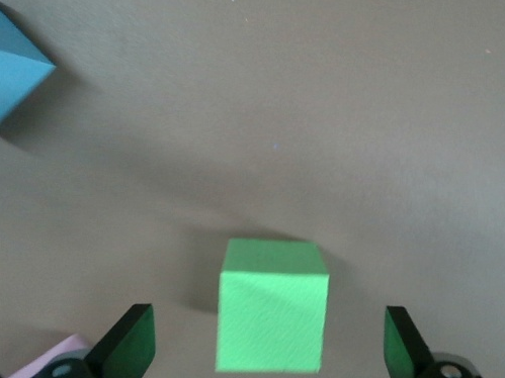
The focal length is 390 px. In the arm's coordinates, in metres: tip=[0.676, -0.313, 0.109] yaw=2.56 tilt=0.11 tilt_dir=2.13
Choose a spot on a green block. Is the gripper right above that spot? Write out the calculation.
Green block: pixel (272, 304)
Going straight down, the gripper lands at: (265, 280)
Offset right in the picture ≈ 0.004 m
Offset up in the picture ≈ -0.014 m
Picture right, in the arm's axes = (cos(yaw), sin(yaw)) = (cos(2.56), sin(2.56)) = (-0.836, 0.549)
Picture up, in the arm's axes = (-sin(yaw), cos(yaw)) = (-0.549, -0.836)
Move = offset right × picture right + offset up × picture up = 0.004 × (-0.836, 0.549) + (-0.014) × (-0.549, -0.836) = (0.004, 0.014) m
Goal = tip + move = (0.676, -0.313) + (0.004, 0.014) = (0.680, -0.299) m
Distance to move = √(0.004² + 0.014²) = 0.015 m
Lined up (within 0.02 m)? 0.015 < 0.02, so yes
